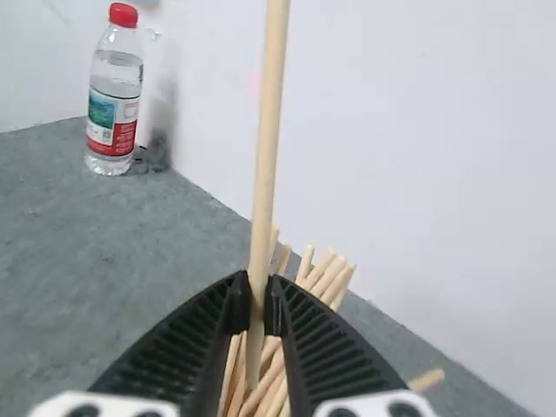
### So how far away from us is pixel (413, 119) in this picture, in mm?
It's about 386 mm away.

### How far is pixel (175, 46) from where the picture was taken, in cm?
I'd estimate 52.9 cm.

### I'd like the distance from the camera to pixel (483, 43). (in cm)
Pixel (483, 43) sits about 33.0 cm away.

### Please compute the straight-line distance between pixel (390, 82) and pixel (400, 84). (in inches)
0.4 in or so.

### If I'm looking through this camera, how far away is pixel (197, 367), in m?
0.088 m.

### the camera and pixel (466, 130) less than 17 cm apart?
Nope

